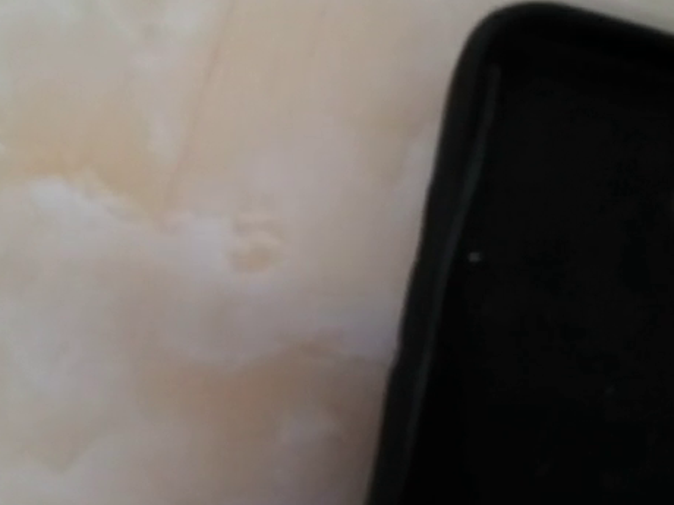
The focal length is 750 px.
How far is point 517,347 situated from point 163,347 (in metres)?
0.051

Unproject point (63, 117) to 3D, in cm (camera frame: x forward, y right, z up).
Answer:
(11.3, -4.3, 2.2)

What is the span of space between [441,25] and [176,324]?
0.064m

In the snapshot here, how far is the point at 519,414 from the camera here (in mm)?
103

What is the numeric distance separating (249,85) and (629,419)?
77 mm

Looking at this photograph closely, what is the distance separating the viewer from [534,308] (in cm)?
10.7

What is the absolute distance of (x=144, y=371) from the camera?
0.105 m

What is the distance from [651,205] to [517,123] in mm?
24

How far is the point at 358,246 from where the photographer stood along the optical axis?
11.1 centimetres

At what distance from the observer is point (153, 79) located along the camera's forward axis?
11.5 centimetres

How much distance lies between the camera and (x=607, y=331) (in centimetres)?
10.7

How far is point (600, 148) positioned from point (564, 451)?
0.047 meters

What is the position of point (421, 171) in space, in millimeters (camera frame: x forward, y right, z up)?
(114, 13, 12)

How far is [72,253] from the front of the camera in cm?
10.8

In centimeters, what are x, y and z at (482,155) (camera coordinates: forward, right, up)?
(11.2, 2.2, 1.5)

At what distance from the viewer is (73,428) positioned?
0.335 ft

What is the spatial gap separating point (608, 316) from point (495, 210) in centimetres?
2.3

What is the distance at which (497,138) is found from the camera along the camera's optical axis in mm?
112
